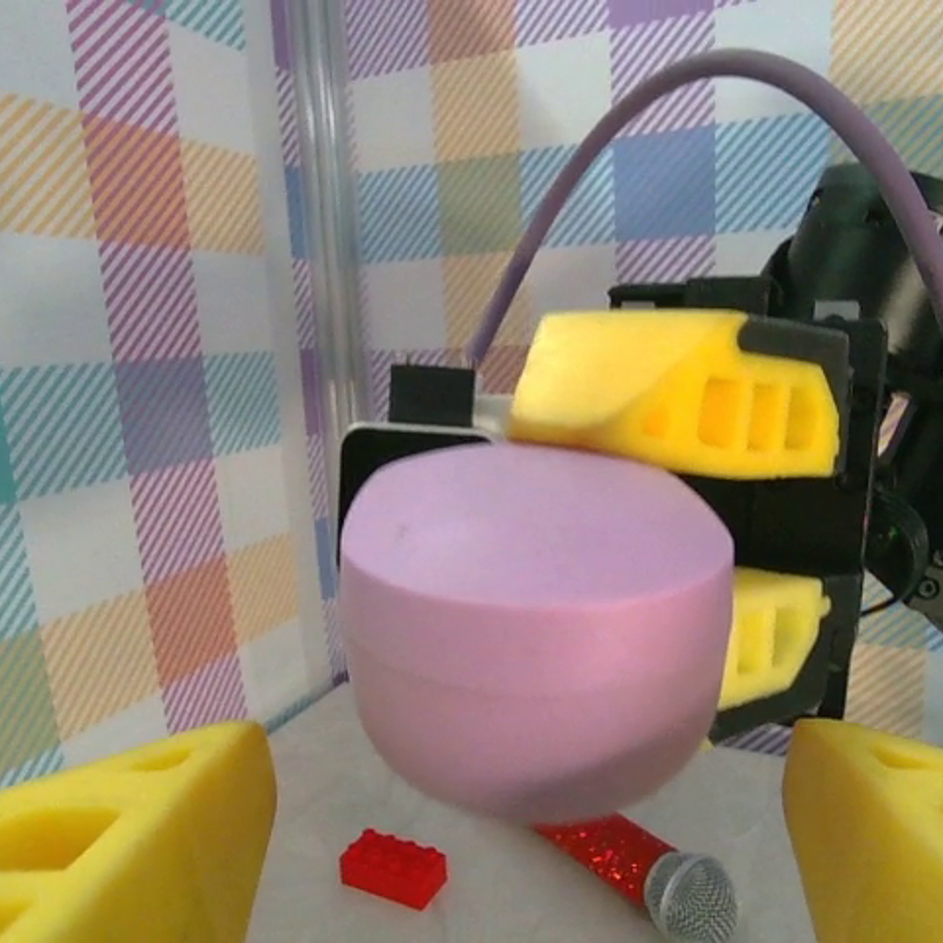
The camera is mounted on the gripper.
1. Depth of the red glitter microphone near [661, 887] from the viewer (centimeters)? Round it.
43
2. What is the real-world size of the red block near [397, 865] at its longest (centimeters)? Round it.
7
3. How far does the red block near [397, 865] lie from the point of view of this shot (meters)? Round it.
0.49
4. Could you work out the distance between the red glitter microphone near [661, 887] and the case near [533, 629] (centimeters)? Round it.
43
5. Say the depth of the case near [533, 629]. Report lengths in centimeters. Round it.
7
